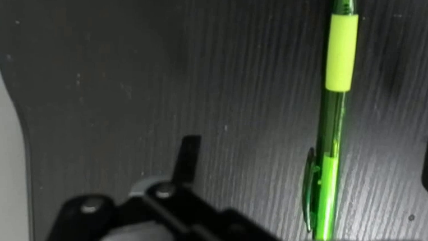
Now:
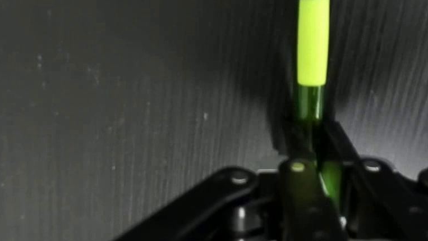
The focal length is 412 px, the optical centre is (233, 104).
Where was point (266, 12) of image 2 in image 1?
[281, 37]
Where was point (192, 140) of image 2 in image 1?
[214, 149]
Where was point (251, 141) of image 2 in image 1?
[266, 152]
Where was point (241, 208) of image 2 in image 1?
on the gripper
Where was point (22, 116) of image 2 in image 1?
[61, 127]
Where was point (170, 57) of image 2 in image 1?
[195, 75]
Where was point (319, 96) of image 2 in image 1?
moved
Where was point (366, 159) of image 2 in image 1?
on the gripper
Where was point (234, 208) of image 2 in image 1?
on the gripper
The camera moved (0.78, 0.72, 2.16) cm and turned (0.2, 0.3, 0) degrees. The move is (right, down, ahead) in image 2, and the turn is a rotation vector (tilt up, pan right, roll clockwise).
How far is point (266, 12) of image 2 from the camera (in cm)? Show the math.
In image 1: (281, 37)
Lens distortion: small
With the camera's turn undone = (281, 37) rotated by (-0.2, -0.3, 0) degrees = (279, 39)
Parallax in y = 39 - 12 = 27 px
Pixels from centre = 39 - 104 = -65 px
Depth = (focal length · move down - pixels from centre · move ahead) / parallax = (412 · 0.72 - (-65) · 2.16) / 27 = (296.64 - (-140.4)) / 27 = 437.04 / 27 = 16.2 cm
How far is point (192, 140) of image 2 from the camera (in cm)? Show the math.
In image 1: (214, 149)
Lens distortion: small
With the camera's turn undone = (214, 149) rotated by (-0.2, -0.3, 0) degrees = (212, 150)
Parallax in x = 212 - 192 = 20 px
Pixels from centre = 212 - 233 = -21 px
Depth = (focal length · move right - pixels from centre · move ahead) / parallax = (412 · 0.78 - (-21) · 2.16) / 20 = (321.36 - (-45.36)) / 20 = 366.72 / 20 = 18.3 cm
